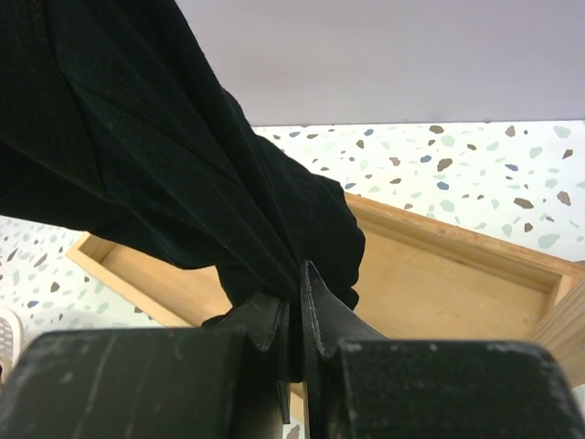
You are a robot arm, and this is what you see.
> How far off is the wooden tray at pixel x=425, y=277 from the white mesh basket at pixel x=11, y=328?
47.2 cm
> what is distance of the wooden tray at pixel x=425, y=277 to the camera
39.7 cm
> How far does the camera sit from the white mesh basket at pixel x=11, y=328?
40.5 cm
